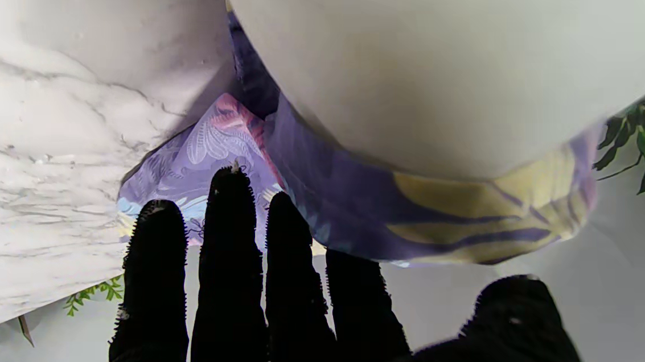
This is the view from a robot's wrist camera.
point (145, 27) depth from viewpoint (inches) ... 4.7
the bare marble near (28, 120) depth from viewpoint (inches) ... 5.3
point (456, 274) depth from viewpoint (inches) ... 25.7
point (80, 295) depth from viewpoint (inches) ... 19.3
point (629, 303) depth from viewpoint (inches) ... 23.9
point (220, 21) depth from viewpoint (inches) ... 5.2
